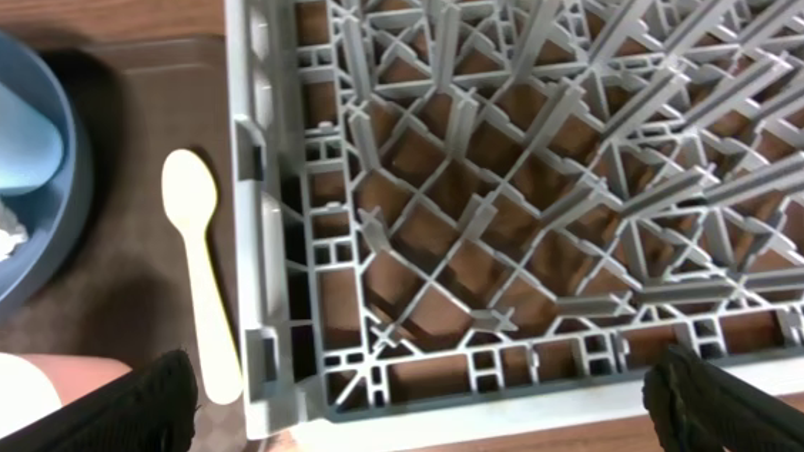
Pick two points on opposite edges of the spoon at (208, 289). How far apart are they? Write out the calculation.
True span ≈ 16.2 cm
Endpoints: (180, 149), (231, 401)
Span in pixels = sqrt((231 - 180)^2 + (401 - 149)^2) = 257 px
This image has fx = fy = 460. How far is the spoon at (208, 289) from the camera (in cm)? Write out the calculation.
Depth = focal length * true span / span in pixels = 460 * 16.2 / 257 = 29.0 cm
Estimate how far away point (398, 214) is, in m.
0.30
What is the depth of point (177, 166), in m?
0.30
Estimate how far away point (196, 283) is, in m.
0.28
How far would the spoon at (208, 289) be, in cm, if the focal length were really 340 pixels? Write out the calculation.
Depth = focal length * true span / span in pixels = 340 * 16.2 / 257 = 21.4 cm
